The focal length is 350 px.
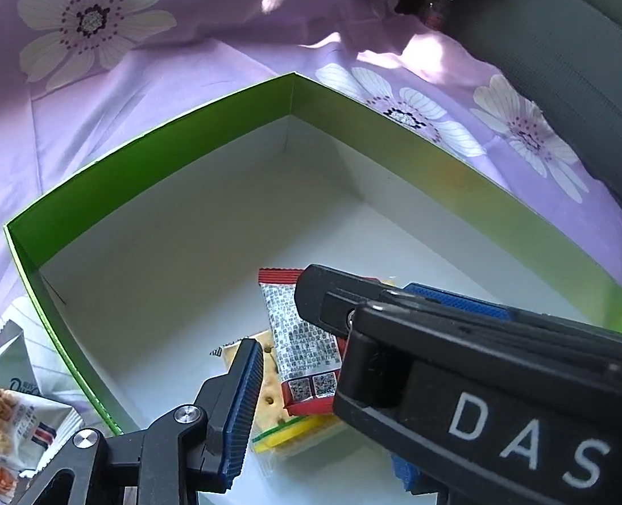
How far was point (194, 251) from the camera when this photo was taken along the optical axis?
196mm

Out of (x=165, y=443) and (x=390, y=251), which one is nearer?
(x=165, y=443)

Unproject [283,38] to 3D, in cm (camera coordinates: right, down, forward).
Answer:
(-3.9, -30.6, 43.3)

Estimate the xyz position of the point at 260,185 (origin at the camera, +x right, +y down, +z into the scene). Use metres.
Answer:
(-0.035, -0.046, 0.237)

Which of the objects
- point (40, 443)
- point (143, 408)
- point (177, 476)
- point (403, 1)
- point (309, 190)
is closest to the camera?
point (177, 476)

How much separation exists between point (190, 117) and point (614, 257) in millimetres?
495

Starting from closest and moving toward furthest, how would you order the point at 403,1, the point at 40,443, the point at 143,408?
the point at 40,443 → the point at 143,408 → the point at 403,1

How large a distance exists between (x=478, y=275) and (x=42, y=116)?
41.2 cm

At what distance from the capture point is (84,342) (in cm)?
15.1

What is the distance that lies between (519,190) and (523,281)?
20.3cm

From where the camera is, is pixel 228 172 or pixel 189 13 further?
pixel 189 13

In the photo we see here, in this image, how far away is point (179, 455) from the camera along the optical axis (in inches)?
2.37

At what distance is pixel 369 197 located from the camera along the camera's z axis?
237mm

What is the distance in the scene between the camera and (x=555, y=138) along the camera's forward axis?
485 mm

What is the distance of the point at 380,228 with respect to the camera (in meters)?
0.231

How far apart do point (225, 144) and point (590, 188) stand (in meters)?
0.561

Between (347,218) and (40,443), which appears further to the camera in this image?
(347,218)

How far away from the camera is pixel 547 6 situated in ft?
1.453

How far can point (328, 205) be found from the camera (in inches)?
9.31

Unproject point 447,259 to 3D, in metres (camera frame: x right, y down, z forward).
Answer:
(0.091, 0.004, 0.221)

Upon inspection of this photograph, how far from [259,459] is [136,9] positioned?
1.749 feet

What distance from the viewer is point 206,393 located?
0.083m

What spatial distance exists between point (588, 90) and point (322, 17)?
48.6cm
